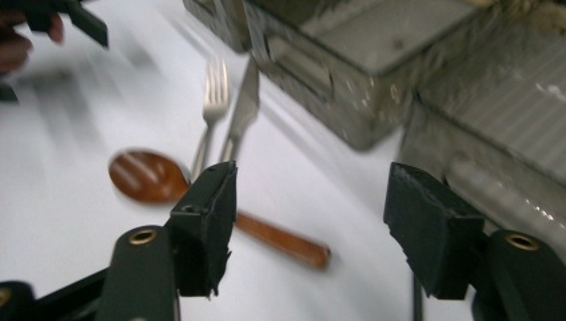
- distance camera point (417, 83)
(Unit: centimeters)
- roughly 19.7 centimeters
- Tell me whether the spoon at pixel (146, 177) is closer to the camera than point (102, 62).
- yes
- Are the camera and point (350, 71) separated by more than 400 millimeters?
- no
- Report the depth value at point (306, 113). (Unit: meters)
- roughly 0.255 meters
